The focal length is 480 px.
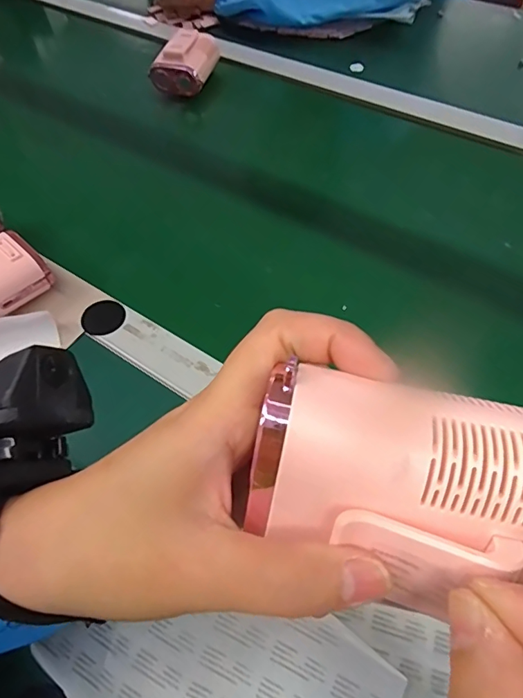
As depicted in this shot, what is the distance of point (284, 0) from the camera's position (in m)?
0.70

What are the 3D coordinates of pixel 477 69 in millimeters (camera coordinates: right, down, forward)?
(306, -395, 676)

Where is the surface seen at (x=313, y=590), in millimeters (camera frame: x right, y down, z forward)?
(13, 58, 114)

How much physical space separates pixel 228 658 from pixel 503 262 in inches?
19.49

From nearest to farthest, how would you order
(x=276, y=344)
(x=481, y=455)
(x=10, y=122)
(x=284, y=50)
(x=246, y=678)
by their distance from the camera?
(x=481, y=455) → (x=276, y=344) → (x=246, y=678) → (x=284, y=50) → (x=10, y=122)

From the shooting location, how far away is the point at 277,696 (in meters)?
0.24

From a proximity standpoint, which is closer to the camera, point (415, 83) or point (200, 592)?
point (200, 592)

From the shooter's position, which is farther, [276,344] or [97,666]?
[97,666]

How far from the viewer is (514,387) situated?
54.5 centimetres

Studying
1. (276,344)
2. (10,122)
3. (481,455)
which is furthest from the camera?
(10,122)

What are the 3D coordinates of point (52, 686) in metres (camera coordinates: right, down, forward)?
(-0.120, 0.195, 0.276)

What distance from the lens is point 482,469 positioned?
0.12 m

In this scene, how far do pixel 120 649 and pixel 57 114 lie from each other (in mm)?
1211

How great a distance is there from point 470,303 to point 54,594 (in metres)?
0.54

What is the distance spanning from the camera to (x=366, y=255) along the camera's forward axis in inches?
22.09

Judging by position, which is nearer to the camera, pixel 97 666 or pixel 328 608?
pixel 328 608

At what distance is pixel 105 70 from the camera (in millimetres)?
1128

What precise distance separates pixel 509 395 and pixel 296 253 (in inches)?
11.47

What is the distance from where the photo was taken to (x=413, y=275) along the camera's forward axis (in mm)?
567

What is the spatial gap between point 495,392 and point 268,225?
1.064ft

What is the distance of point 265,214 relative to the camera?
0.53 m

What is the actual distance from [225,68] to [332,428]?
2.291 feet

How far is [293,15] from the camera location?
2.258ft
